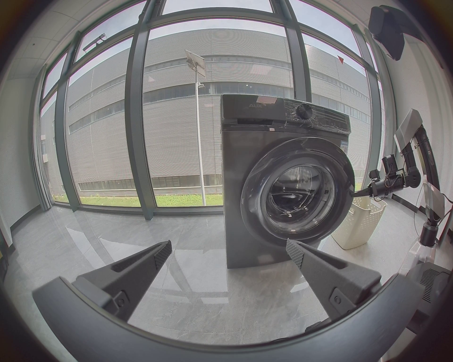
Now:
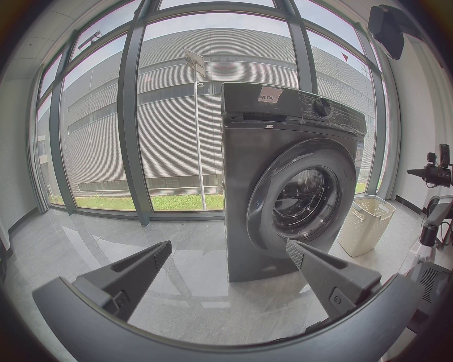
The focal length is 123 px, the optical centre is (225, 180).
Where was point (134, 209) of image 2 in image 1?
[138, 205]
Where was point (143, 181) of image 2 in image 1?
[148, 179]
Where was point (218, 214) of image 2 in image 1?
[218, 209]
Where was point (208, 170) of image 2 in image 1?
[208, 170]
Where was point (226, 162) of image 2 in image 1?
[225, 161]
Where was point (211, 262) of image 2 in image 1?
[211, 253]
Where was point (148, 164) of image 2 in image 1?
[150, 163]
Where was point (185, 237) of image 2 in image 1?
[186, 230]
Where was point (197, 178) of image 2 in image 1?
[197, 178]
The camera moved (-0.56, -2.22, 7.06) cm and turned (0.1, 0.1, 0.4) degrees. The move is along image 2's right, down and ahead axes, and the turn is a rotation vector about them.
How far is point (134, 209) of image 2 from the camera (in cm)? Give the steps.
In image 1: (138, 205)
Lens distortion: too large to triangulate
Estimated depth ≈ 108.0 cm
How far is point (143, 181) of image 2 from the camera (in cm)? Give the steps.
In image 1: (148, 179)
Lens distortion: too large to triangulate
Estimated depth ≈ 97.7 cm
